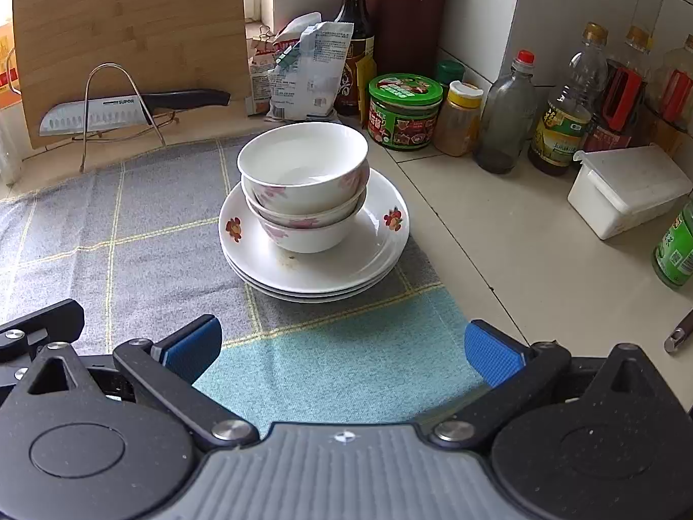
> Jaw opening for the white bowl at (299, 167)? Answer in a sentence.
The white bowl at (299, 167) measures 9.9 centimeters across.
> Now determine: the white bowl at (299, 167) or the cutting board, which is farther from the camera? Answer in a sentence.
Measured from the camera, the farther of the white bowl at (299, 167) and the cutting board is the cutting board.
